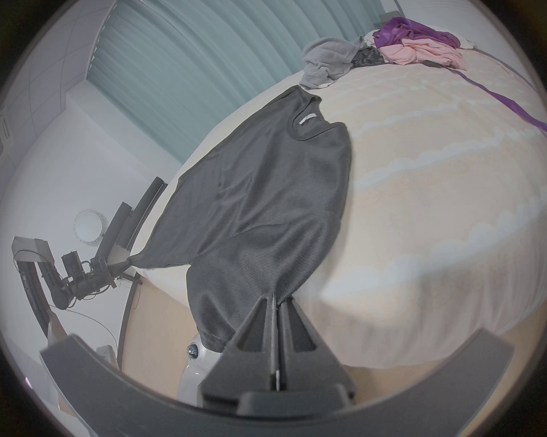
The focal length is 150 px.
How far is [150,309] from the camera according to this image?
107.1cm

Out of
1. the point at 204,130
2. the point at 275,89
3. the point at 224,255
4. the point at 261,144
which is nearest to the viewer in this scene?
the point at 224,255

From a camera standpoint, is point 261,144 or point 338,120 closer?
point 338,120

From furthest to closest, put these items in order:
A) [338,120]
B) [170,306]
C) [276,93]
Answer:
[170,306] → [276,93] → [338,120]

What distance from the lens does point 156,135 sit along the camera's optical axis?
1.754 m

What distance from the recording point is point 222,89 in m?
1.225

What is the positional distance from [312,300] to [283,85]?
956mm

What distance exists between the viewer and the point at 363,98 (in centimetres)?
17.4

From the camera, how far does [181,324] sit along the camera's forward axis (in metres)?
0.737

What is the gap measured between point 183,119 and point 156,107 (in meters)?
0.453

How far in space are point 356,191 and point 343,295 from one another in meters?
0.080

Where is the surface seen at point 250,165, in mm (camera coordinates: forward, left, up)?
(224, 36, 84)

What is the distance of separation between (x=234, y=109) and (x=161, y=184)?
1.603 m

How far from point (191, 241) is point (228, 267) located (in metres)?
0.124

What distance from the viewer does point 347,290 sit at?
7.8cm

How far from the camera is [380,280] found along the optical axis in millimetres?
69

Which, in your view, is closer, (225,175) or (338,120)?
(338,120)

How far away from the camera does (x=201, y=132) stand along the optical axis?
68.05 inches

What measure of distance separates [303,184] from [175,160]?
2.852m

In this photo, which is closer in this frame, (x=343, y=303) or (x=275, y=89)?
(x=343, y=303)

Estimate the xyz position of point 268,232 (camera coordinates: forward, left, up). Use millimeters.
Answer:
(123, 4, -11)

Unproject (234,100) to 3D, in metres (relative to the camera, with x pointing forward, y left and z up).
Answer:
(1.334, 0.432, 1.308)

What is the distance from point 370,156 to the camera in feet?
0.385
